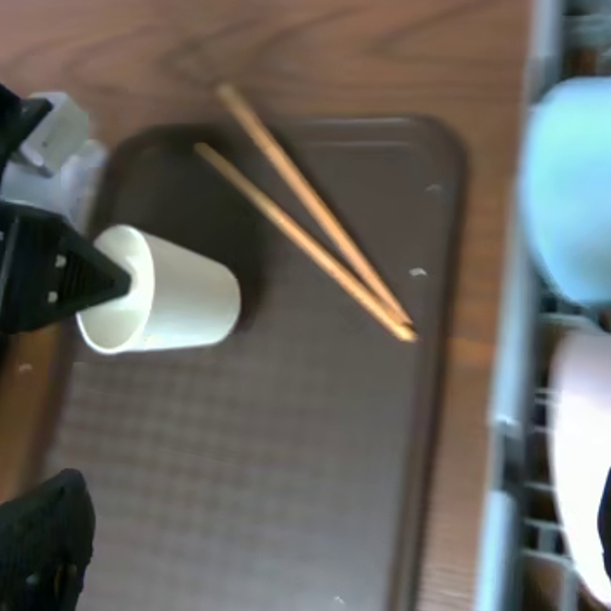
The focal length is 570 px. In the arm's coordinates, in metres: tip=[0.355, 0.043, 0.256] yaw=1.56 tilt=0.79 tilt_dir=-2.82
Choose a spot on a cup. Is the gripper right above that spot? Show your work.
Cup: pixel (174, 291)
Where the gripper would land: (474, 498)
Error right in the picture ~ -0.165 m
Error up in the picture ~ 0.120 m
Picture right, in the arm's axes = (cos(yaw), sin(yaw)) = (cos(1.56), sin(1.56)) = (0.011, 1.000)
Picture up, in the arm's axes = (-sin(yaw), cos(yaw)) = (-1.000, 0.011)
Move = error right * picture right + error up * picture up = -0.165 * (0.011, 1.000) + 0.120 * (-1.000, 0.011) = (-0.122, -0.164) m
Target = tip + move = (0.355, 0.043) + (-0.122, -0.164) = (0.233, -0.121) m
Length of the move = sqrt((-0.122)**2 + (-0.164)**2) = 0.204 m
Lined up (within 0.02 m)? 0.204 >= 0.02, so no
